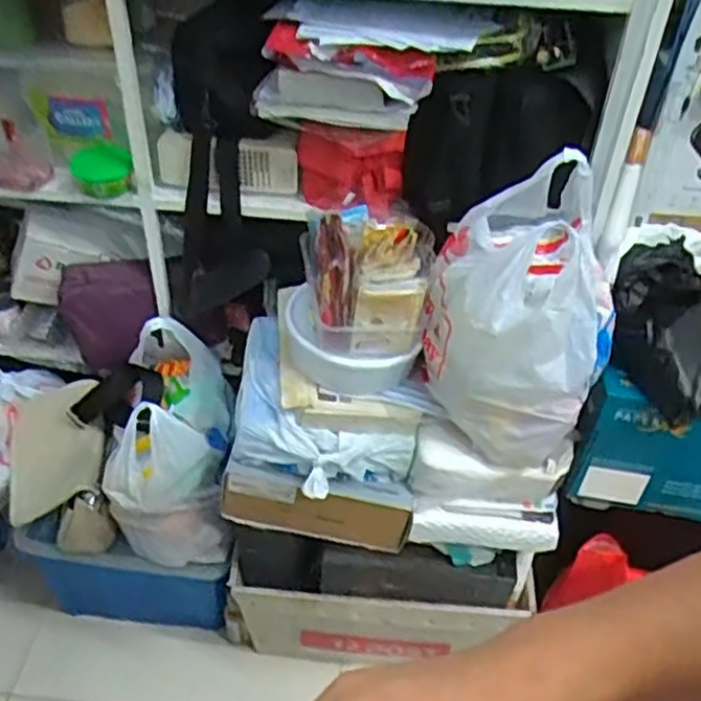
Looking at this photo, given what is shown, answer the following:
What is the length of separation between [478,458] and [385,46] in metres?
0.562

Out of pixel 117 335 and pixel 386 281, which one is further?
pixel 117 335

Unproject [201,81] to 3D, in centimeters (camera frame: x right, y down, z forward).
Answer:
(-22.0, -39.7, 109.8)

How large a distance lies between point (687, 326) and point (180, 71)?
2.663 ft

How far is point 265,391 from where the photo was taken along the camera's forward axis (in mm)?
1070

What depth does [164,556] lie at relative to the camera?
1253 mm

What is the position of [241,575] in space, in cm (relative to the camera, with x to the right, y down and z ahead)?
(-18.2, 37.6, 124.4)

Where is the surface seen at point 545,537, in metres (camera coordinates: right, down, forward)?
(0.291, 0.278, 1.112)

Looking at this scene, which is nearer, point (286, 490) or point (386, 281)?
point (386, 281)

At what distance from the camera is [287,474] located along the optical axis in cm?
105.4

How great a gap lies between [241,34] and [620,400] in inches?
28.94

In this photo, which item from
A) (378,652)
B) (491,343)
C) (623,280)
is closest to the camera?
(491,343)

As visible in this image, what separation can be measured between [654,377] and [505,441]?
0.694 feet

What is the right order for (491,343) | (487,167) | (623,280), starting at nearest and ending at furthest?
(491,343) < (623,280) < (487,167)

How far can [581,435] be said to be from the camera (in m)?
1.086

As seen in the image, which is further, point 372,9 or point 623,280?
point 623,280

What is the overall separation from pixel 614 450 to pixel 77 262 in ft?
3.030

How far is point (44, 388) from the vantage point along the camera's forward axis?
1.372 metres

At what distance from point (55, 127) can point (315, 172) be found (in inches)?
17.32

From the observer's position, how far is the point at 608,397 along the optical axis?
3.376 ft

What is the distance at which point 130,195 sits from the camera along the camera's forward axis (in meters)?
1.166

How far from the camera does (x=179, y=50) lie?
1093 millimetres

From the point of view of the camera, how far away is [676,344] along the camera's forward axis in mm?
980
